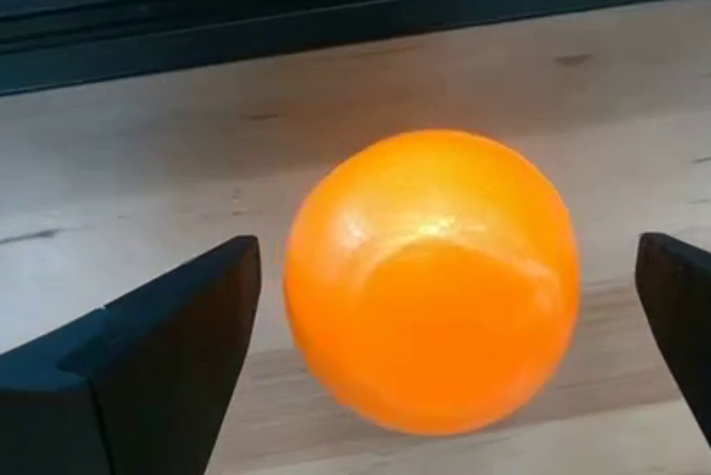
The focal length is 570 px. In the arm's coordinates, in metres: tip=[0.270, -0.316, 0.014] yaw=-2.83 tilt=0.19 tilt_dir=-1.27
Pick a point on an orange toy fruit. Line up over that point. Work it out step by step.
Orange toy fruit: at (431, 256)
Going straight down, the gripper lands at: (453, 260)
Gap right in the image ≈ -0.006 m
Gap up in the image ≈ 0.010 m
Image right, in the arm's axes = (cos(yaw), sin(yaw)) = (cos(-2.83), sin(-2.83)) = (-0.952, -0.307)
Image up, in the arm's axes = (-sin(yaw), cos(yaw)) = (0.307, -0.952)
Move = gap right · image right + gap up · image up = -0.006 · (-0.952, -0.307) + 0.010 · (0.307, -0.952) = (0.009, -0.008) m
New position = tip + move = (0.270, -0.316) + (0.009, -0.008) = (0.279, -0.324) m
Distance to move = √(0.009² + (-0.008)²) = 0.012 m
Lined up before moving (within 0.02 m)? 0.012 < 0.02, so yes
